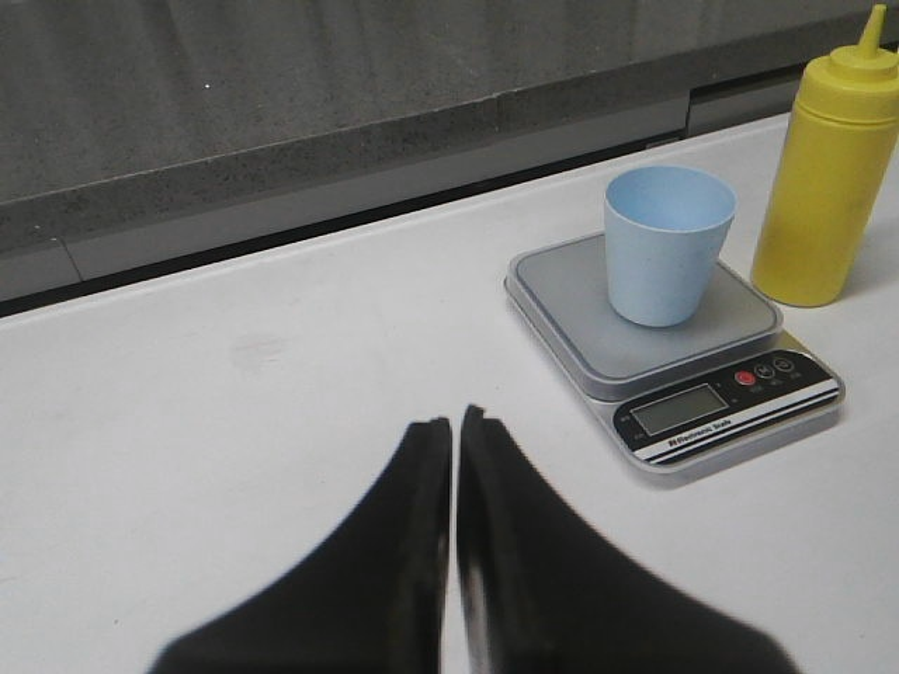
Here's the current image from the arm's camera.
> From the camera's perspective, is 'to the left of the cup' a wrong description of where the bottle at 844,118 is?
Yes
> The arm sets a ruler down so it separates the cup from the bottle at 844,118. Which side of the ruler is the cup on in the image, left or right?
Left
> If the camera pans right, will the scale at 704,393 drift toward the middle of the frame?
Yes
